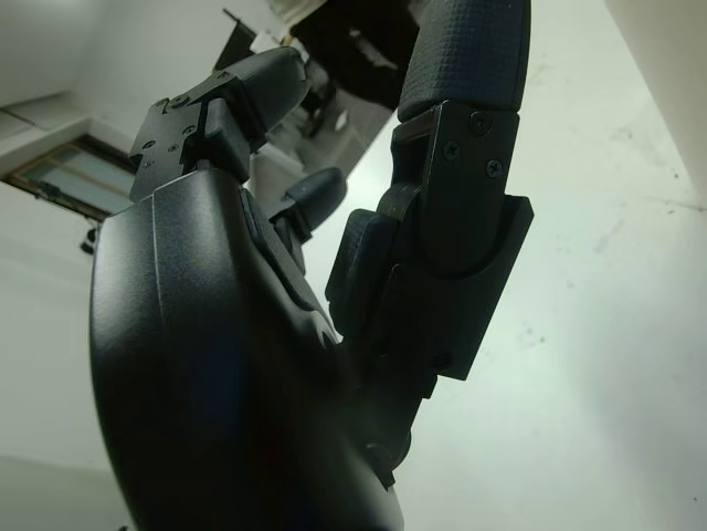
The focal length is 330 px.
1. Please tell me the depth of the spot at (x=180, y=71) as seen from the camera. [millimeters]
Around 3544mm.
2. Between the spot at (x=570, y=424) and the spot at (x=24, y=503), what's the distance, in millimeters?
Around 1983mm.
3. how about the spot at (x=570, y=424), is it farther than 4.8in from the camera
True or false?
True.
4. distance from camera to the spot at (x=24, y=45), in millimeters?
Around 2865mm.
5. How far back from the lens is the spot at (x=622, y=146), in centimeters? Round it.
Around 24cm.
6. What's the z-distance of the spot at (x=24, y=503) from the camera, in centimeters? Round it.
Around 124cm.
